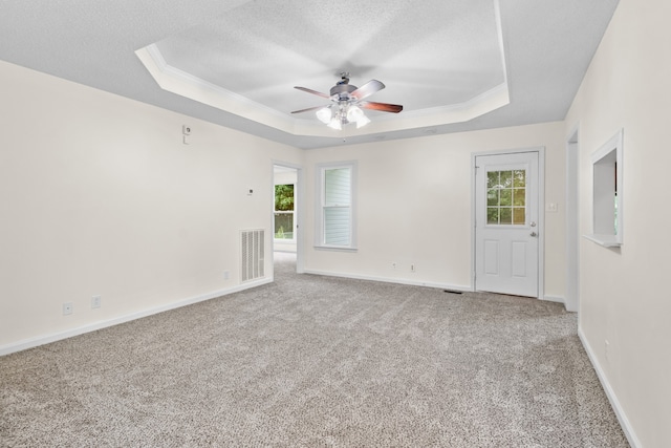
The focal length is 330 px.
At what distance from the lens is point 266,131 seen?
4969 mm

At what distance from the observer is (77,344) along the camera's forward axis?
2.95m

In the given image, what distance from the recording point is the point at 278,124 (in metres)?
4.90

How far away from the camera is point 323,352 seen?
2.81 metres

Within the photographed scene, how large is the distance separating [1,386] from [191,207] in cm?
248

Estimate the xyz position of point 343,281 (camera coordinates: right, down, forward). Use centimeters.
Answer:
(13, 97, 563)

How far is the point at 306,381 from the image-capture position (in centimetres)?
232

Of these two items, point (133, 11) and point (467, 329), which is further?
point (467, 329)

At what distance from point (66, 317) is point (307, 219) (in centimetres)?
394

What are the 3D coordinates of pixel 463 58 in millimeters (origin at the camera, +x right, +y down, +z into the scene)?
(1197, -1544, 3113)

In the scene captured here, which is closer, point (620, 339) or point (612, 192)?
point (620, 339)

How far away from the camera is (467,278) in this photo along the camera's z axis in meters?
4.98

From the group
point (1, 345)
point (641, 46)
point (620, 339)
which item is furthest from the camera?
point (1, 345)

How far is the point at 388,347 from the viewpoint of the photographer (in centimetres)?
290

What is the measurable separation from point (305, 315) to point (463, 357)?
1.77m

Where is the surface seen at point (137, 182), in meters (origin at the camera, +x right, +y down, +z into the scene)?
(-2.19, -0.47, 3.71)

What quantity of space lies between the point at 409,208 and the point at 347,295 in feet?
5.78

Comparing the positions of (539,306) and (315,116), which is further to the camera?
(315,116)

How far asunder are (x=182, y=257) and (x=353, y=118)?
270 cm

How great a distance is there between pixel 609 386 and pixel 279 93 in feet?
13.3

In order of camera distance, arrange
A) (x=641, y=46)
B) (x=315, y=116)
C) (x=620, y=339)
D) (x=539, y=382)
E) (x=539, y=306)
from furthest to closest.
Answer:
(x=315, y=116) > (x=539, y=306) > (x=539, y=382) > (x=620, y=339) > (x=641, y=46)

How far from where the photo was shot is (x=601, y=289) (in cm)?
237

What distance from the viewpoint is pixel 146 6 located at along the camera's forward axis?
2.03 meters
